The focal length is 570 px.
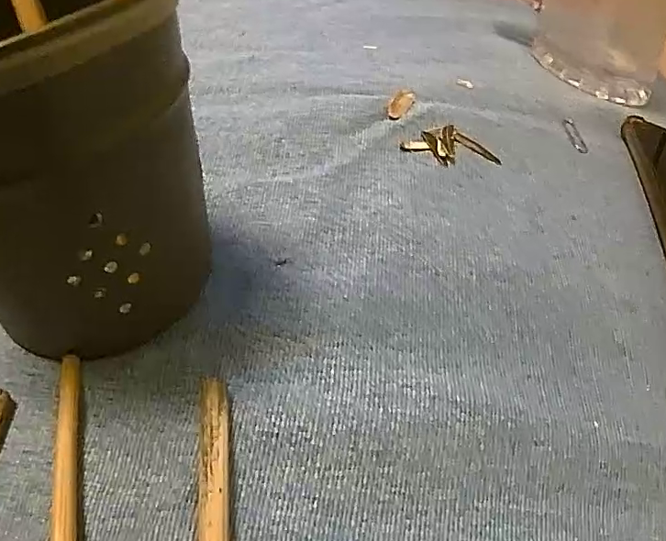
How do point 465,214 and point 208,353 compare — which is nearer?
point 208,353

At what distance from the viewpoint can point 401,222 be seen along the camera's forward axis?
195 millimetres

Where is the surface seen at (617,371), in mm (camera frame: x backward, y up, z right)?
(-161, -25, 91)

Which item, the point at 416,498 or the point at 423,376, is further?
the point at 423,376

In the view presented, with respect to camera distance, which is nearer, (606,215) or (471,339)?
(471,339)

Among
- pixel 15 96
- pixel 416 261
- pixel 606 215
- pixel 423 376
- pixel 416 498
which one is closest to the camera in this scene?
pixel 15 96

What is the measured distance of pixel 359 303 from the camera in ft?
0.552

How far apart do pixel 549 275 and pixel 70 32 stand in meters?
0.158

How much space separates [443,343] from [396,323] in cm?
1.5

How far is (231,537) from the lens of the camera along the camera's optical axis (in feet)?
0.386

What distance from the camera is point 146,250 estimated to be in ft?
0.447

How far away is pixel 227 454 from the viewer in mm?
130

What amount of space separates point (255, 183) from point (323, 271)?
0.049 m

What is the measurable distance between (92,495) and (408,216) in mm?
136

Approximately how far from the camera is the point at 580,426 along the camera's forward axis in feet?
0.482

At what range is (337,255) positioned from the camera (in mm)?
181

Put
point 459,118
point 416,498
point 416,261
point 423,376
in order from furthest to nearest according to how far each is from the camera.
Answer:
point 459,118 > point 416,261 > point 423,376 > point 416,498

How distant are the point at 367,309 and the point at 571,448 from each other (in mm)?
71

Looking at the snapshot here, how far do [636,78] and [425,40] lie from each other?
0.124 m

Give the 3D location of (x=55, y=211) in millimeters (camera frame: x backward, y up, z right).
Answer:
(-112, 16, -58)

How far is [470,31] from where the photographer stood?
12.87 inches

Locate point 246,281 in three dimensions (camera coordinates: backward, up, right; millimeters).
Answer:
(-172, -3, -26)

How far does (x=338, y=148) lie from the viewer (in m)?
0.223
